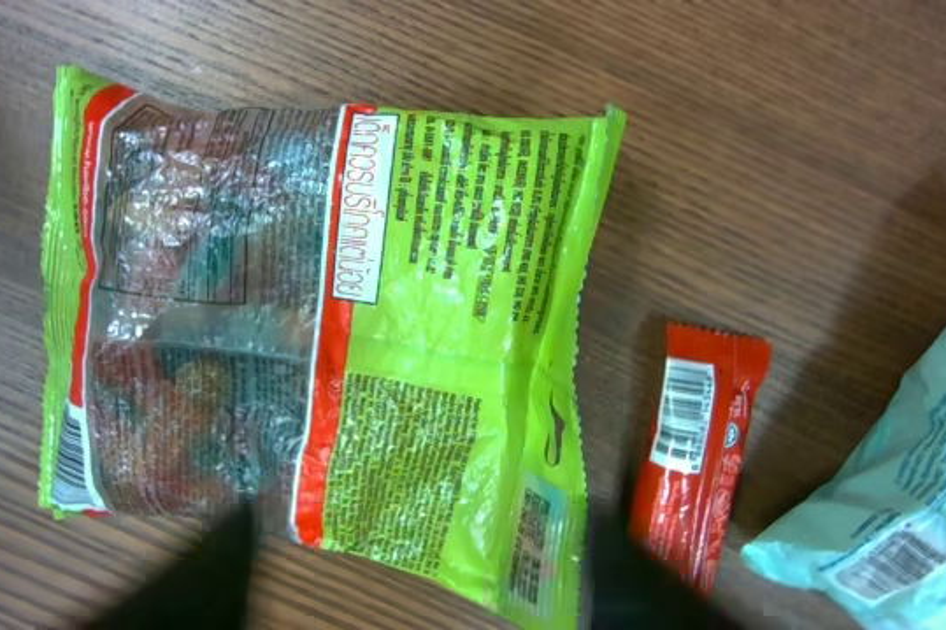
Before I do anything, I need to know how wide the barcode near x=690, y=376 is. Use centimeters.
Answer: 1.4 centimeters
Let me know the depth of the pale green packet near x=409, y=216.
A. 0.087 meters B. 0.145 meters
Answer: B. 0.145 meters
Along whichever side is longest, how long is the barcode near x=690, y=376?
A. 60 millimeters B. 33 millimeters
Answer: B. 33 millimeters
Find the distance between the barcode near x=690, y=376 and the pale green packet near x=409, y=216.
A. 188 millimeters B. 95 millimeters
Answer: B. 95 millimeters
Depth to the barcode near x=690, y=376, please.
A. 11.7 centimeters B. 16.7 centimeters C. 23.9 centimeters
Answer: B. 16.7 centimeters
